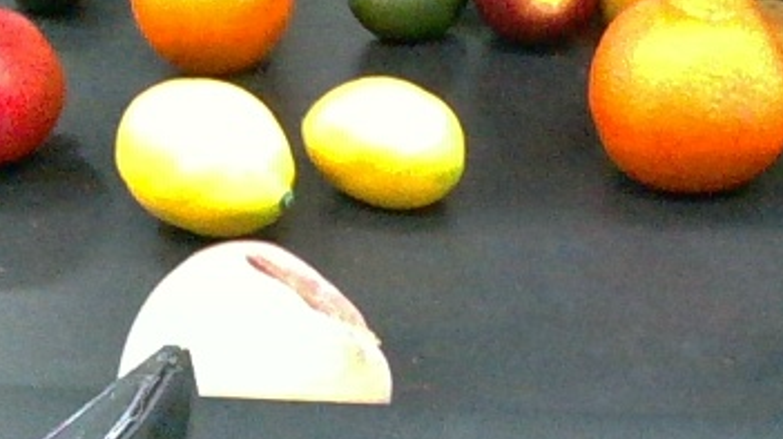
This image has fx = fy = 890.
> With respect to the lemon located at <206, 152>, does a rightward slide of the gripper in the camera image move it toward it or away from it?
away from it
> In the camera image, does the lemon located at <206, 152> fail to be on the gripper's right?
yes
